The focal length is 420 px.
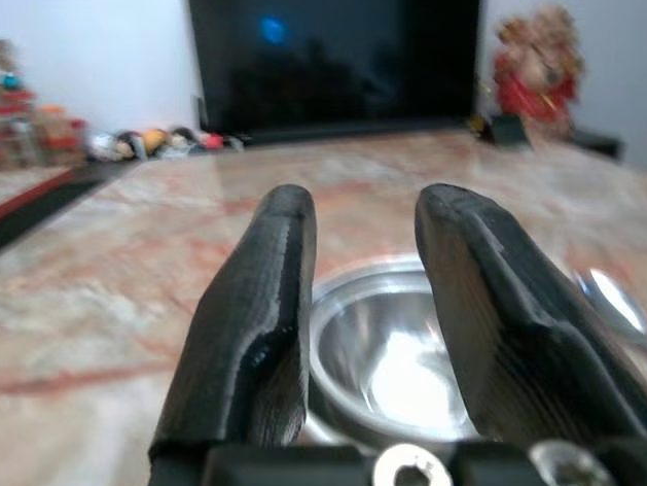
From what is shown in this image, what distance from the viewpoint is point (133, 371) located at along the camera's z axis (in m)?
0.280

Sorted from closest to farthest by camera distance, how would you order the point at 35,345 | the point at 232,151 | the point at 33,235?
the point at 35,345 < the point at 33,235 < the point at 232,151

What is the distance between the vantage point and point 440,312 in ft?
0.273

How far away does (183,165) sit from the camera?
36.14 inches

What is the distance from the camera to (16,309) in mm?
364

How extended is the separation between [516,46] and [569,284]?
134.1 cm

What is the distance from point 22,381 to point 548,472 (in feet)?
1.057

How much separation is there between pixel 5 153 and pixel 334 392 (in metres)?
1.272

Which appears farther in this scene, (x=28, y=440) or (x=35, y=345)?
(x=35, y=345)

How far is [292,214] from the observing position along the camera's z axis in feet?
0.261

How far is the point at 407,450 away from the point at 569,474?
0.024 metres

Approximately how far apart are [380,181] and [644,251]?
35.9cm

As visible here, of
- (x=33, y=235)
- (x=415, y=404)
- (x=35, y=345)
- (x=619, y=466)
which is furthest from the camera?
(x=33, y=235)

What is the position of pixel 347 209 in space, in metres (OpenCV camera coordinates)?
(0.031, -0.043, 0.536)

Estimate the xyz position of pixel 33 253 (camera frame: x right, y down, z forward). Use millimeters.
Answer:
(-338, 13, 478)

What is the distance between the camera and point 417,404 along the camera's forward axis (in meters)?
0.204

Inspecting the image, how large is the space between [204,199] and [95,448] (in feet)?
1.478

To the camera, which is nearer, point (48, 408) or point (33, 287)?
point (48, 408)

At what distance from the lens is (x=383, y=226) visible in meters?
0.474

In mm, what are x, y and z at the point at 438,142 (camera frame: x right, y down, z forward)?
(272, -235, 968)

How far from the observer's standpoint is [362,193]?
23.60 inches

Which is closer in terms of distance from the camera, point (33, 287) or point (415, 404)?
point (415, 404)

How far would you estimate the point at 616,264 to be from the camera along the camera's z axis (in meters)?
0.360
